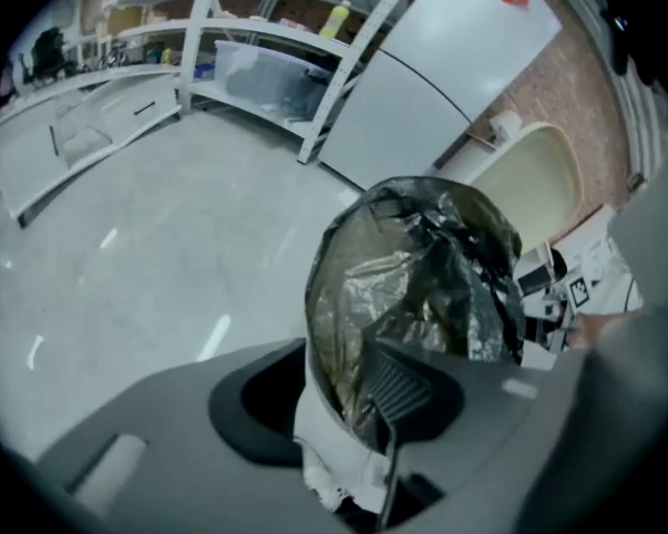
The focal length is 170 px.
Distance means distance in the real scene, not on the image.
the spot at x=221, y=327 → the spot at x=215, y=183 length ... 54.5 cm
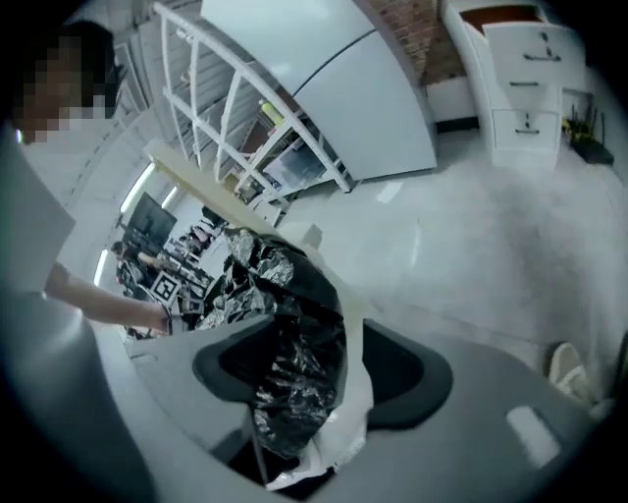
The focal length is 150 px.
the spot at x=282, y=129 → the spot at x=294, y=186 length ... 51.2 cm
